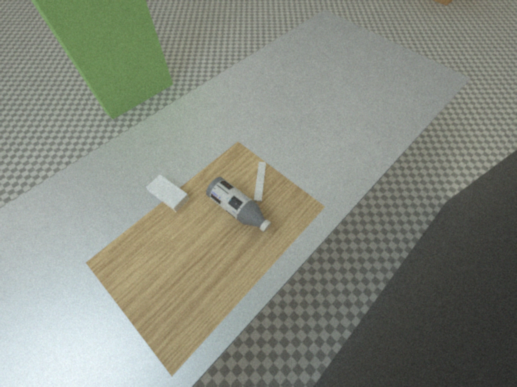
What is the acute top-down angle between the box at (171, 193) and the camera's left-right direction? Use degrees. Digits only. 37
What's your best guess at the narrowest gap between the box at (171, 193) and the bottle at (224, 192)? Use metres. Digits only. 0.052
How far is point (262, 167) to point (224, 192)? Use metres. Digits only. 0.161
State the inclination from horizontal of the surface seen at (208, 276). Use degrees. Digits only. 0
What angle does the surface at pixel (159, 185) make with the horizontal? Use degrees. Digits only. 0
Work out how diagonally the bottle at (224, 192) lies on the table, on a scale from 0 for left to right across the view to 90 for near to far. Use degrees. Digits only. 40
